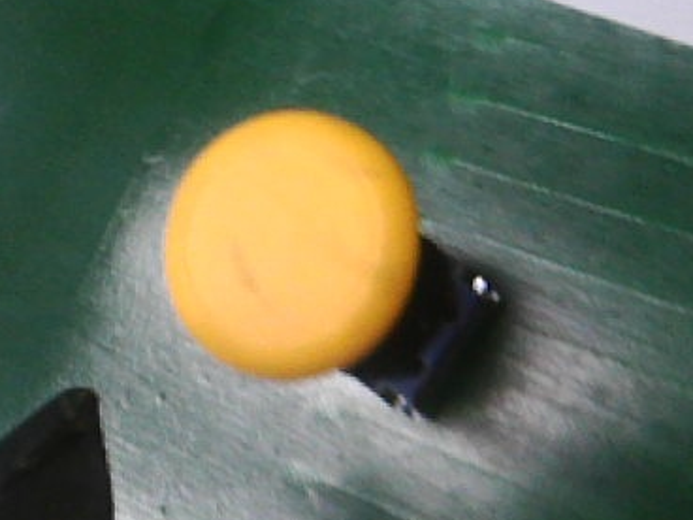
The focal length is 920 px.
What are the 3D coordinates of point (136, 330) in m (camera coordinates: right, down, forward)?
(-0.047, 0.016, 0.214)

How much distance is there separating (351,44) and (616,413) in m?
0.101

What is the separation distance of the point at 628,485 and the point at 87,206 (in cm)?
13.5

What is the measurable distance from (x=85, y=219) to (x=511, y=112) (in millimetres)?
102

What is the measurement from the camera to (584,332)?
18.8 cm

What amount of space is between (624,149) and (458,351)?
0.055m

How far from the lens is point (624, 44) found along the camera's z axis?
0.197 meters

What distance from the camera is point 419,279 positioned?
0.175 metres

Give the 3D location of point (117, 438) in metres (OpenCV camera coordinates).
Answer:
(-0.050, 0.038, 0.210)

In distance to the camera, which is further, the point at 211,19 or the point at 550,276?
the point at 211,19

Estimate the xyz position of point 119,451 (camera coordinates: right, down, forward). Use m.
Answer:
(-0.049, 0.041, 0.209)

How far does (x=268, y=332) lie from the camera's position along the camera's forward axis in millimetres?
131

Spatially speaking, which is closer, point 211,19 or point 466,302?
point 466,302

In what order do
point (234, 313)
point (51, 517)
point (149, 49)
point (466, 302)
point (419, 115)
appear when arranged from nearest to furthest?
point (51, 517)
point (234, 313)
point (466, 302)
point (419, 115)
point (149, 49)

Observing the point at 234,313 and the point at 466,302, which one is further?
the point at 466,302

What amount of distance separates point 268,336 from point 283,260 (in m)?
0.011

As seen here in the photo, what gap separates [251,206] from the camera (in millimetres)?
135

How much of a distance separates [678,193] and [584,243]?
2.2cm

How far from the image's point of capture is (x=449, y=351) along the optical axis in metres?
0.185

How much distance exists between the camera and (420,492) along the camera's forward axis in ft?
0.625

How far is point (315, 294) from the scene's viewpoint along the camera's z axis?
0.428ft

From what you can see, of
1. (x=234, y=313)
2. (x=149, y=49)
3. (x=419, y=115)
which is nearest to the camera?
(x=234, y=313)

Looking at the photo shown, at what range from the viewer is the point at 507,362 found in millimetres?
191
